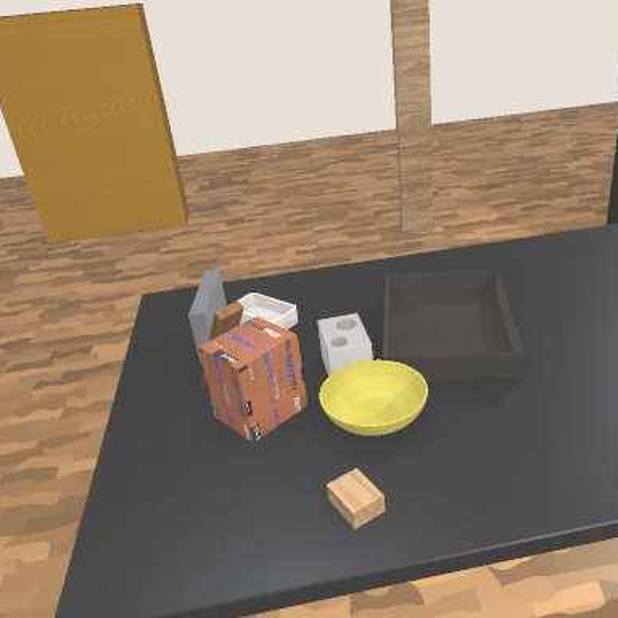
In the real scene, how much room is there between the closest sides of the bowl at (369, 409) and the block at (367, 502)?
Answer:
5.9 cm
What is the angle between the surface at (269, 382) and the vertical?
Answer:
0°
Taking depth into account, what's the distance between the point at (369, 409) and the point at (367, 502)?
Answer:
20.0 cm
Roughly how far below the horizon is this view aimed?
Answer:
29°
